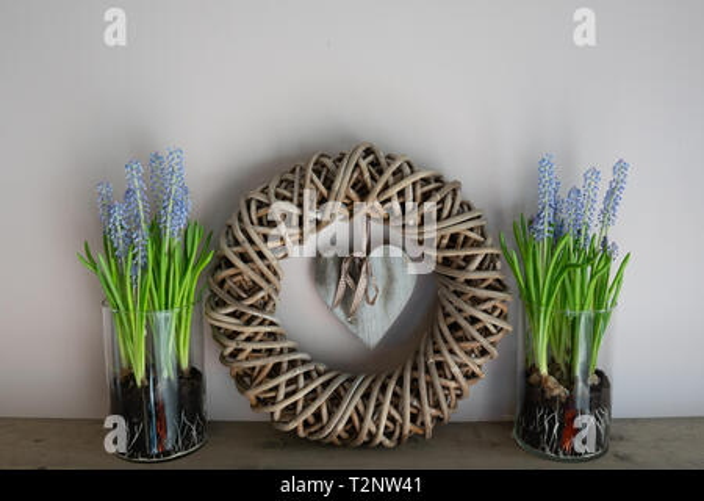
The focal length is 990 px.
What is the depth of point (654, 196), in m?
1.037
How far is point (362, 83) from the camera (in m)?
1.018
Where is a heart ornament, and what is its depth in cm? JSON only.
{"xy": [366, 290], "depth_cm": 101.2}
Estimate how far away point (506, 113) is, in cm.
102.2
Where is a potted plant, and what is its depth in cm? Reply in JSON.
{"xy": [154, 309], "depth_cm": 97.7}
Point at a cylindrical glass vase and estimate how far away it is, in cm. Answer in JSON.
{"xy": [155, 381], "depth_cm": 97.2}
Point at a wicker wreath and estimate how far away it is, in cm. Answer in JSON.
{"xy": [312, 379], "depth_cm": 97.6}
